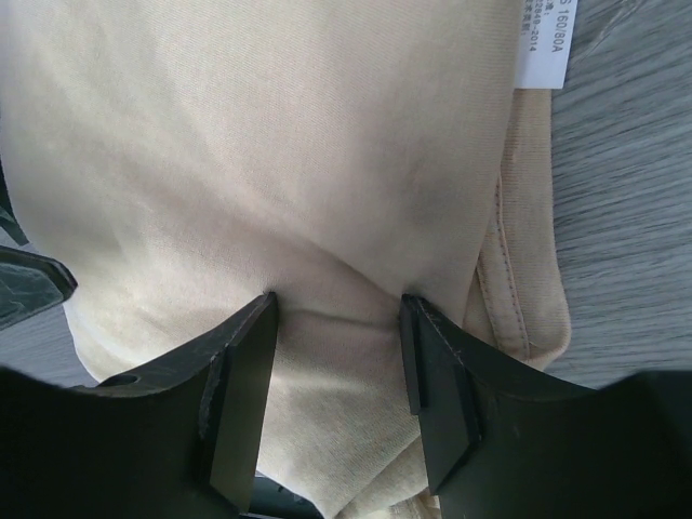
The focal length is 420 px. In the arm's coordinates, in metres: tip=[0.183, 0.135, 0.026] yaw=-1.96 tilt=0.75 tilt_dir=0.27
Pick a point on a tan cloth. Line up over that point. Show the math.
Tan cloth: at (208, 154)
Spot straight below the gripper: (339, 310)
Gap right in the image ~ -0.048 m
Gap up in the image ~ 0.052 m
Image right, in the arm's axes = (cos(yaw), sin(yaw)) = (cos(-1.96), sin(-1.96)) = (-0.379, -0.925)
Image up, in the arm's axes = (-sin(yaw), cos(yaw)) = (0.925, -0.379)
Move = gap right * image right + gap up * image up = -0.048 * (-0.379, -0.925) + 0.052 * (0.925, -0.379) = (0.066, 0.025) m
New position = tip + move = (0.183, 0.135) + (0.066, 0.025) = (0.249, 0.160) m
Length of the move = sqrt(0.066**2 + 0.025**2) = 0.071 m
Lined up before moving (within 0.02 m)? 0.071 >= 0.02, so no
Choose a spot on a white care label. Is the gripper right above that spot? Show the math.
White care label: at (546, 18)
Spot straight below the gripper: (339, 310)
Gap right in the image ~ 0.053 m
Gap up in the image ~ 0.089 m
Image right, in the arm's axes = (cos(yaw), sin(yaw)) = (cos(-1.96), sin(-1.96)) = (-0.379, -0.925)
Image up, in the arm's axes = (-sin(yaw), cos(yaw)) = (0.925, -0.379)
Move = gap right * image right + gap up * image up = 0.053 * (-0.379, -0.925) + 0.089 * (0.925, -0.379) = (0.062, -0.083) m
New position = tip + move = (0.183, 0.135) + (0.062, -0.083) = (0.245, 0.052) m
Length of the move = sqrt(0.062**2 + (-0.083)**2) = 0.104 m
Lined up (within 0.02 m)? 0.104 >= 0.02, so no
